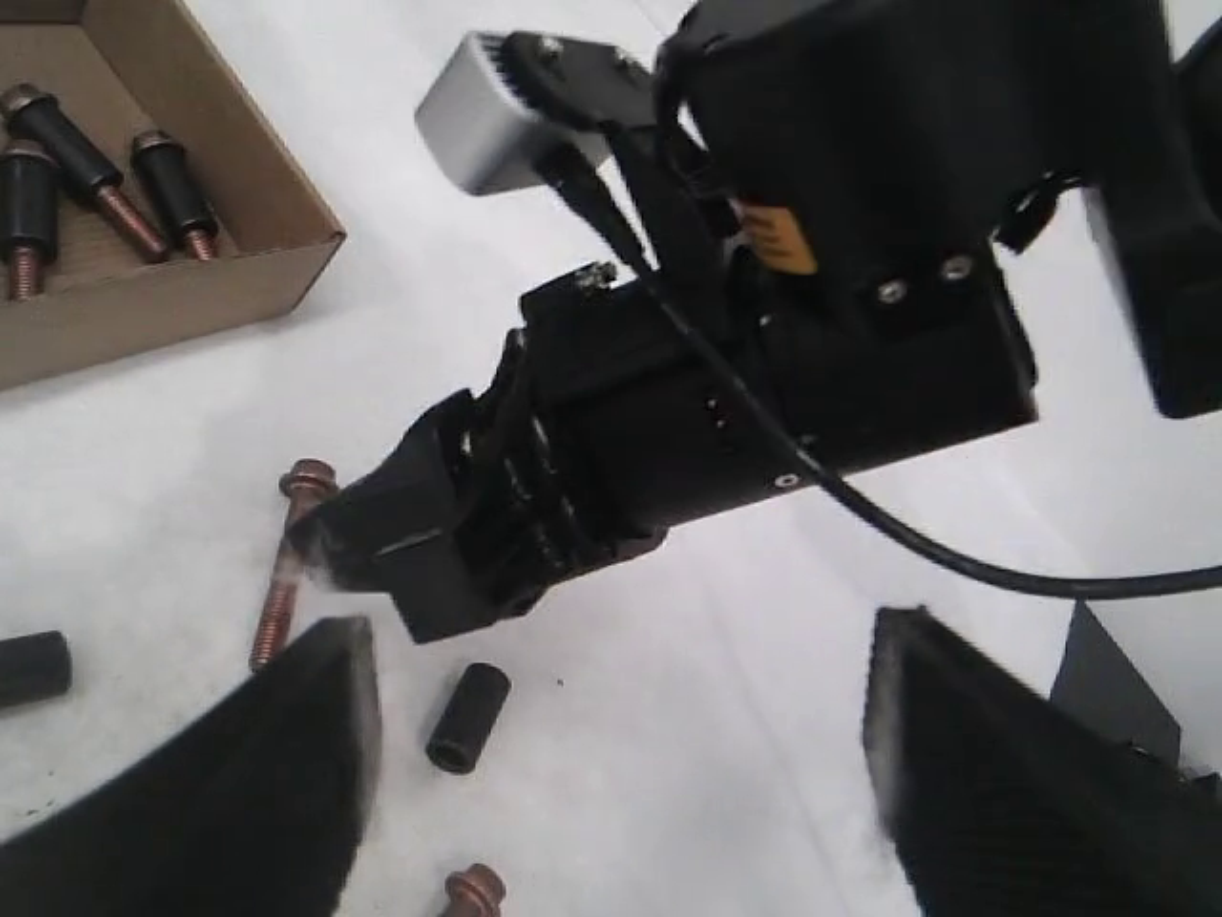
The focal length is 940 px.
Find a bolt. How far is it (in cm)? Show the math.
Pixel: (308, 486)
Opposite edges: (250, 662), (316, 461)
Size in pixels = sqrt((316 - 250)**2 + (662 - 461)**2) = 212 px
Real size ~ 7.1 cm
Distance = focal length * real size / size in pixels = 940 * 7.1 / 212 = 31.5 cm
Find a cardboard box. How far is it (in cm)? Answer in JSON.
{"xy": [128, 65], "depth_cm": 37.4}
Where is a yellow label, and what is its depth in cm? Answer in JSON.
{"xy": [774, 230], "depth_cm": 16.4}
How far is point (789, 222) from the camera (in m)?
0.160
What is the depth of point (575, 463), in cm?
21.4
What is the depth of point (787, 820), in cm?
39.2
